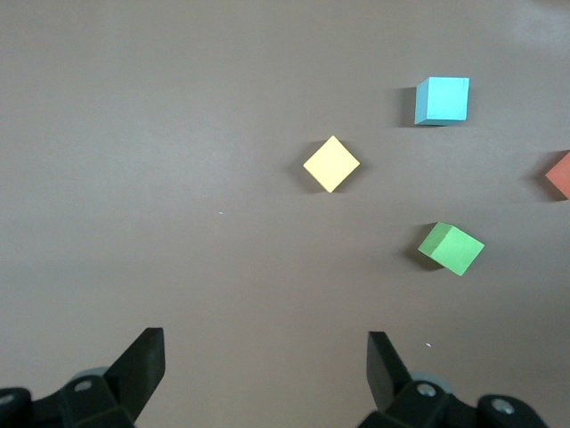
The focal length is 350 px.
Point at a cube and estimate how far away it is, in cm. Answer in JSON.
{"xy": [331, 164], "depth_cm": 52.8}
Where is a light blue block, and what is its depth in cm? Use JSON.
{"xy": [442, 97], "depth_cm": 51.3}
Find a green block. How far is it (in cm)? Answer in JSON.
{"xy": [448, 245], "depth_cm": 52.6}
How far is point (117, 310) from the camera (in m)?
0.637
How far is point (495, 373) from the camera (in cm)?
61.4
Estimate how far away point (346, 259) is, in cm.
60.6
